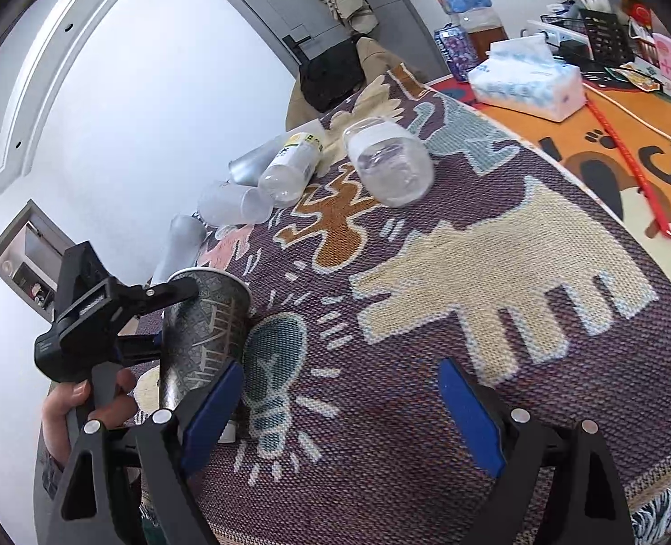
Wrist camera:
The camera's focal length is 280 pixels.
Going straight from the spot at pixel (386, 348) to the tabletop at (498, 380) covers 7.2 cm.
Going straight from the spot at pixel (114, 246) to the spot at pixel (321, 164) covers 273.4 cm.
Going straight from the spot at pixel (376, 246) to the spot at pixel (257, 70) covers 172.3 cm.
Going straight from the spot at pixel (222, 158) to the spot at pixel (444, 483) covers 204.0 cm.
